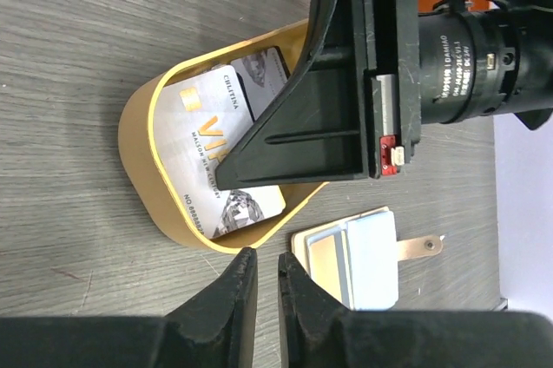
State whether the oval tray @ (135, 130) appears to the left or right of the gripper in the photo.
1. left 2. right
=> 1
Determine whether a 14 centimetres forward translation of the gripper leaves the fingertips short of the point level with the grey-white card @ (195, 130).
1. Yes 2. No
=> 2
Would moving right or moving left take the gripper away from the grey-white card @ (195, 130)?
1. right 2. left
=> 1
